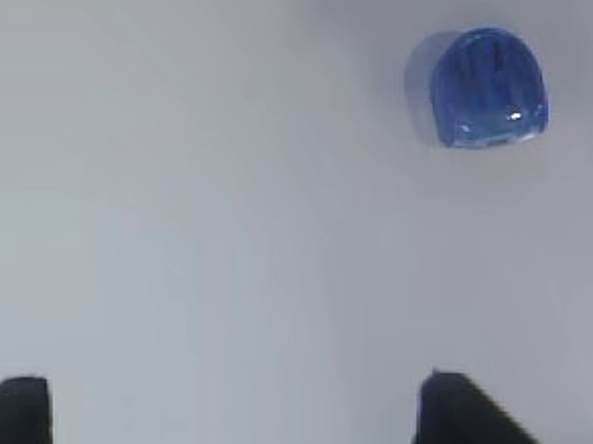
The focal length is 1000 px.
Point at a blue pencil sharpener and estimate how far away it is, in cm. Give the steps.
Position in the image: (486, 84)
Endpoints: (476, 31), (498, 145)
Apparent size = √((498 - 476)² + (145 - 31)²) = 116 px
True size ≈ 4.0 cm
Depth = focal length · true size / apparent size = 1000 · 4.0 / 116 = 34.5 cm
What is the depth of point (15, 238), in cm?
36.3
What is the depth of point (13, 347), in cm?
35.9
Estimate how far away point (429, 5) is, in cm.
36.8
